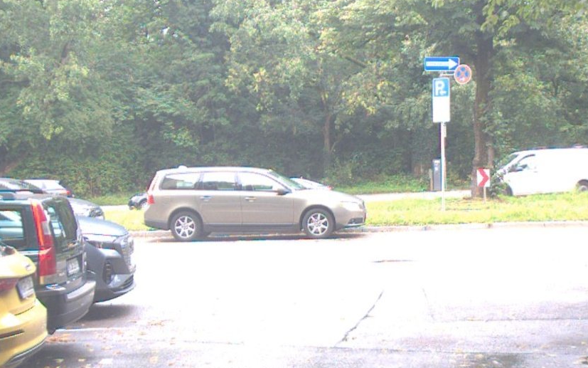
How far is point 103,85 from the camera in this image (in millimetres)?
61052

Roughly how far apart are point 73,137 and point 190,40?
9.94m

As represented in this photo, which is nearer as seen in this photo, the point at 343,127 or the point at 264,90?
the point at 264,90

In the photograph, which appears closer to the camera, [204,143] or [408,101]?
[408,101]

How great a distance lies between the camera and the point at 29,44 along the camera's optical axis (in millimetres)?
59146

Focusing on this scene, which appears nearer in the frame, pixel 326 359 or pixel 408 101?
pixel 326 359

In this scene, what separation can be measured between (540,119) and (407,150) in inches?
350

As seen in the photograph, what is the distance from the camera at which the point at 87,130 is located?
58.7m

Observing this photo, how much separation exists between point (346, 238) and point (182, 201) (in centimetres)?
357

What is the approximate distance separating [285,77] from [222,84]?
274 inches

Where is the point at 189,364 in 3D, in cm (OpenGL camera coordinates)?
(-90, -148, -989)

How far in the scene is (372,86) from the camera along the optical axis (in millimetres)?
59220

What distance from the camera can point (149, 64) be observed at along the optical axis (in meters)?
69.4

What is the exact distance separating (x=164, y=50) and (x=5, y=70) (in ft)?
49.1

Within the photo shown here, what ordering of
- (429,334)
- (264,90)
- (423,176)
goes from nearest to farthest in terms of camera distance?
(429,334) < (264,90) < (423,176)

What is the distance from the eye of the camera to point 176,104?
203ft

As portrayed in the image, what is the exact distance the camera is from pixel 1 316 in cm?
788

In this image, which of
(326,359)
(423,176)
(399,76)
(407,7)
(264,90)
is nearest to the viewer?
(326,359)

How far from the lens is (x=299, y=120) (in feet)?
200

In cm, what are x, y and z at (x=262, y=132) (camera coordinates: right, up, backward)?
(-172, 275, -6393)

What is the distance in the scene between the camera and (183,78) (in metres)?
64.4

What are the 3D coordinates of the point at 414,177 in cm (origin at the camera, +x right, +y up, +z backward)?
(664, 33, -6280)

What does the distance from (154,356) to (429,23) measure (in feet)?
84.1
